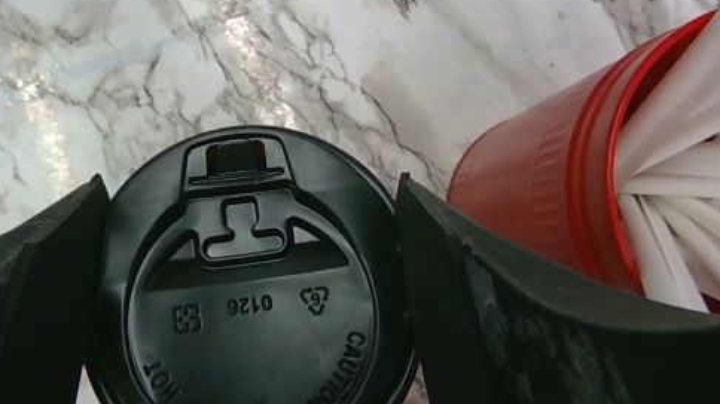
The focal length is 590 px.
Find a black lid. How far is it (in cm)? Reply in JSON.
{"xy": [253, 349], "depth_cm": 12.7}
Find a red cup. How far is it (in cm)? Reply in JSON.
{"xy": [534, 178], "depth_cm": 18.4}
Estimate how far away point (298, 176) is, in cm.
14.4
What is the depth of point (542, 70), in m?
0.302
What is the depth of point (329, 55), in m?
0.307
